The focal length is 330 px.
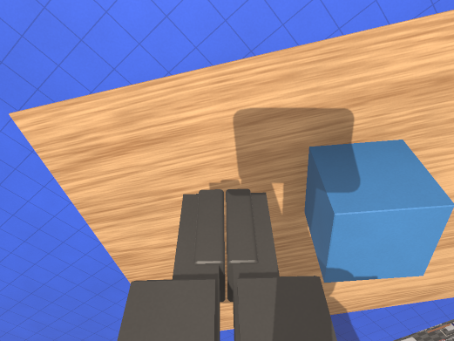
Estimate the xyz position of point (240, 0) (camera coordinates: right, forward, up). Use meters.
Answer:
(0.005, 0.118, 0.062)

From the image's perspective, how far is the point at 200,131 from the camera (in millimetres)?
153

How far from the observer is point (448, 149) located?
0.528 ft

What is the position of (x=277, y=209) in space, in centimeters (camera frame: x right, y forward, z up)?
(2.9, 18.6, -2.2)

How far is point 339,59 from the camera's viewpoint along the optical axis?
0.433ft

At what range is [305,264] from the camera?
0.218m

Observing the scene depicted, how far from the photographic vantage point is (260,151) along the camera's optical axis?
0.526ft

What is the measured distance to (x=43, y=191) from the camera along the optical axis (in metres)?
0.176

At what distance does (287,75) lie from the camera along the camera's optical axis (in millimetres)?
136

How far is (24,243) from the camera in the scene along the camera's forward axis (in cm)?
20.1

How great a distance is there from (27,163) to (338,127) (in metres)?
0.151

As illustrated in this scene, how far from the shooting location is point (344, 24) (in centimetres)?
12.4

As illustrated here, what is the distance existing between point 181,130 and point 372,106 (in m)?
0.087

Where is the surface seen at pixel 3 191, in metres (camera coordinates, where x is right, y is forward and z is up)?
(-0.116, 0.176, -0.011)
